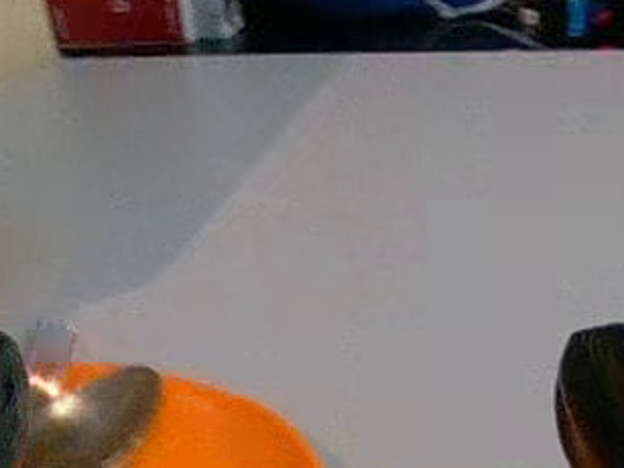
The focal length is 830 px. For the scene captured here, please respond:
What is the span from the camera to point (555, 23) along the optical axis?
2.521 ft

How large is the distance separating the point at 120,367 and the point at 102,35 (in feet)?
1.932

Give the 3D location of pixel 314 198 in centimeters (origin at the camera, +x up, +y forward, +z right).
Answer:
(1.9, 45.7, 0.0)

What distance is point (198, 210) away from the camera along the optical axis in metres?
0.459

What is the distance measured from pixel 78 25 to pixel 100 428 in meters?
0.633

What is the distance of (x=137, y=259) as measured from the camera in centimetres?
41.3

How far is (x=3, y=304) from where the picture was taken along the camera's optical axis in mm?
382

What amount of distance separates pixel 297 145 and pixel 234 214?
0.097 m

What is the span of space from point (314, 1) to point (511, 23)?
7.03 inches

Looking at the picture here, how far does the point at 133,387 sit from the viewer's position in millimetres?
287

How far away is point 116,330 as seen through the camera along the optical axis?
354mm

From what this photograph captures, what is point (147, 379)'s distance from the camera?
29.3 centimetres

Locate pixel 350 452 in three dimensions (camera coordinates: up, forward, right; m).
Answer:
(-0.073, 0.273, 0.013)

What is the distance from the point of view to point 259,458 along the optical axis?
0.258 m

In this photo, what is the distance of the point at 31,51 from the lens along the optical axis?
80.7 centimetres

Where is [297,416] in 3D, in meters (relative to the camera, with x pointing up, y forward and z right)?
(-0.065, 0.291, -0.005)
